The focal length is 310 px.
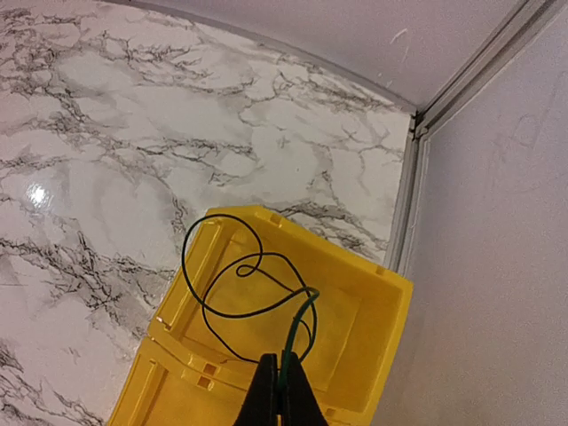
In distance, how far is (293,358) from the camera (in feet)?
0.283

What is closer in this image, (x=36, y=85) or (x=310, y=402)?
(x=310, y=402)

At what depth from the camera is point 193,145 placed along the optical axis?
314mm

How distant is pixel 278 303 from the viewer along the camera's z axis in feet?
0.891

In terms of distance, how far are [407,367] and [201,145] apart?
0.317 meters

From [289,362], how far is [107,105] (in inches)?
13.76

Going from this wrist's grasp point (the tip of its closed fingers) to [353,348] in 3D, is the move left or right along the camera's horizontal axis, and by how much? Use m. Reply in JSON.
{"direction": "right", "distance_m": 0.068}

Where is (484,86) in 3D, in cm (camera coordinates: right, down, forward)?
(27.1, -16.2, 31.4)

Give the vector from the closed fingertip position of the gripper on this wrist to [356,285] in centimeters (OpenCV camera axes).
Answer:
(6.7, 1.2, 15.8)

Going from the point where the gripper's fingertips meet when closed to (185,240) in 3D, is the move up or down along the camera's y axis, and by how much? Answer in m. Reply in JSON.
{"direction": "up", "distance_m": 0.024}

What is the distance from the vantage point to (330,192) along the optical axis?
32.7cm

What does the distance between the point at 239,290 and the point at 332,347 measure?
4.08 inches

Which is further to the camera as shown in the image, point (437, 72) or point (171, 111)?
point (437, 72)

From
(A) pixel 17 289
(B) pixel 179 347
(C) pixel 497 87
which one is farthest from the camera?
(C) pixel 497 87

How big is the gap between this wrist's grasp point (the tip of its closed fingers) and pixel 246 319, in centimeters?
17.7

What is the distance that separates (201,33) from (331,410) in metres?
0.462

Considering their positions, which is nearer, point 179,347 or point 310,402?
point 310,402

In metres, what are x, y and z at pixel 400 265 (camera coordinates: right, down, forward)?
(0.147, 0.065, 0.339)

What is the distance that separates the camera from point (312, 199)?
0.319 m

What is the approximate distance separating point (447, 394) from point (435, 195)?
246 mm

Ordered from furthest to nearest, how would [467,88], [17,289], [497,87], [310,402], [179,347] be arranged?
1. [467,88]
2. [497,87]
3. [17,289]
4. [179,347]
5. [310,402]

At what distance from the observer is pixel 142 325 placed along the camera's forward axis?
243 millimetres

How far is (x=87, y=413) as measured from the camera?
200 millimetres

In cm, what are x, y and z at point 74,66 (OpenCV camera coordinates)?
(-27.4, -19.6, 32.2)

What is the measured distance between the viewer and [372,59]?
38.9 centimetres

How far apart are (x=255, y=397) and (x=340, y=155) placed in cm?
31.0

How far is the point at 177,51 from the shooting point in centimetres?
35.8
